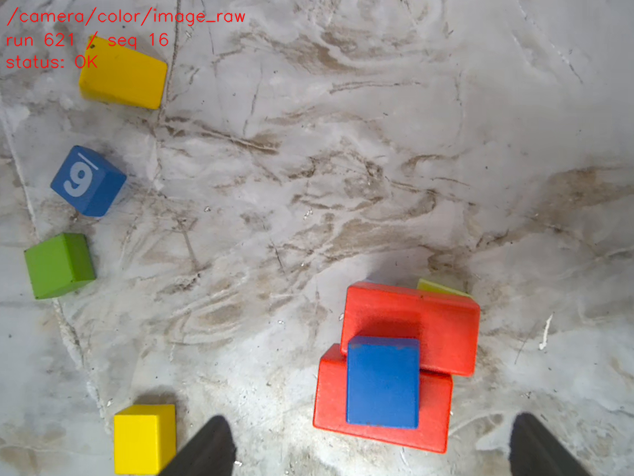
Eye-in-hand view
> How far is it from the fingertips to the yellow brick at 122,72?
240 mm
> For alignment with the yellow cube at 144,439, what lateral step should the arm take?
Left: 126 mm
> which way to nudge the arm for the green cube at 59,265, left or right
Left
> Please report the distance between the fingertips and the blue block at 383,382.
55 mm
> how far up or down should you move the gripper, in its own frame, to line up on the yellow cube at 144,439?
Down: 109 mm
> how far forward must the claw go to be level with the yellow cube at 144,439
75 mm
